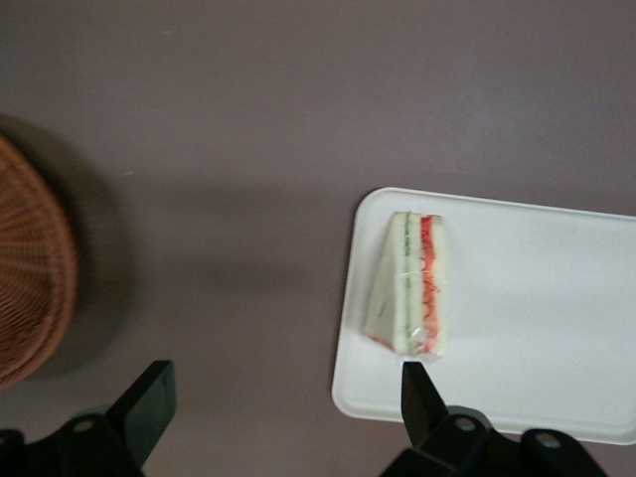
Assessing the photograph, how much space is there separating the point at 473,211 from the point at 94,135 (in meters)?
0.396

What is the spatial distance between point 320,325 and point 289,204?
139mm

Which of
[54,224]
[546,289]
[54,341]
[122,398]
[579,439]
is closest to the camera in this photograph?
[122,398]

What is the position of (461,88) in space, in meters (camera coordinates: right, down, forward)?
(0.138, -0.152, 0.375)

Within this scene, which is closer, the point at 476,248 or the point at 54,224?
the point at 54,224

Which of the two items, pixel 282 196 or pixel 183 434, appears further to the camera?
pixel 183 434

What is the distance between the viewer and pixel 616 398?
44.3cm

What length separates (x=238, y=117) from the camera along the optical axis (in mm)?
384

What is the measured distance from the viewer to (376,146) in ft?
1.273

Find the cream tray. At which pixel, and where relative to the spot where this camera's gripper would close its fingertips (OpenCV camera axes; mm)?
(537,328), offset (252, 42, 262)

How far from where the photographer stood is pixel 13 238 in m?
0.400

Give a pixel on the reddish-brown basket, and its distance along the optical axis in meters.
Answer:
(31,278), 0.406 meters

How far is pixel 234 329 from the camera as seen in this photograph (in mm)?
432

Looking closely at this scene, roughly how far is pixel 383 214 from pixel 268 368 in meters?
0.217

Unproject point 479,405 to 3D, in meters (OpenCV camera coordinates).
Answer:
(0.184, 0.188, 0.444)

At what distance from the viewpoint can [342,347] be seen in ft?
1.415

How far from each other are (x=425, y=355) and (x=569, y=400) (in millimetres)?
235

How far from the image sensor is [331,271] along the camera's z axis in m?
0.416

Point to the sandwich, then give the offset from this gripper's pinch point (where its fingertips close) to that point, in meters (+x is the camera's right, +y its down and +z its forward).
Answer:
[413, 284], offset (0.098, -0.015, 0.192)

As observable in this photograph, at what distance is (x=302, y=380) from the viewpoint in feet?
1.457
